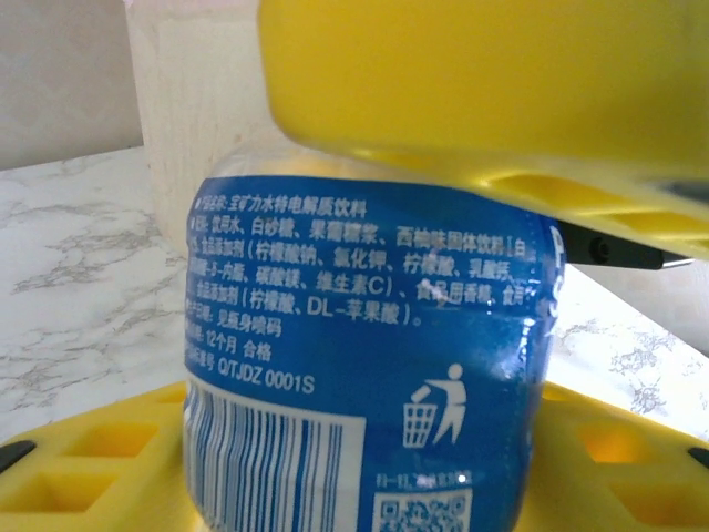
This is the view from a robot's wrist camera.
proximity winner pixel column 184, row 174 vs the label at column 366, row 377	The label at column 366, row 377
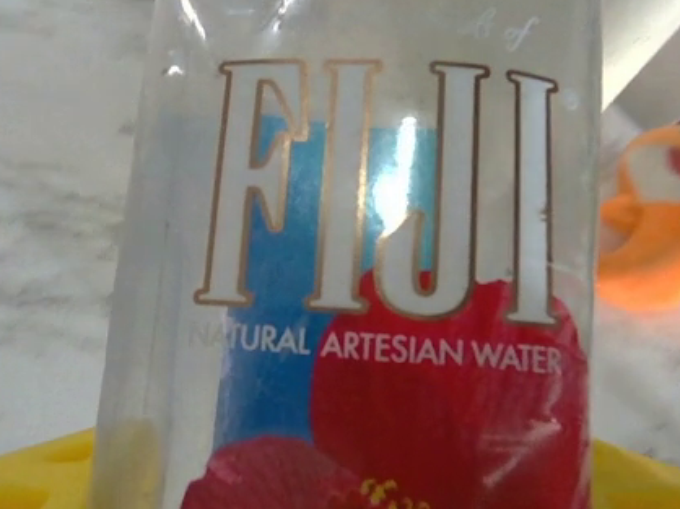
proximity winner pixel column 87, row 113 vs pixel column 171, row 326	Pixel column 171, row 326
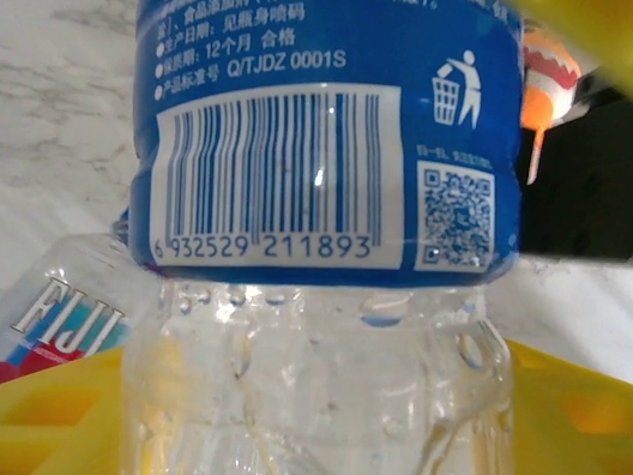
proximity winner the Fiji bottle at column 54, row 316 vs the blue-labelled bottle at column 330, row 148	The blue-labelled bottle
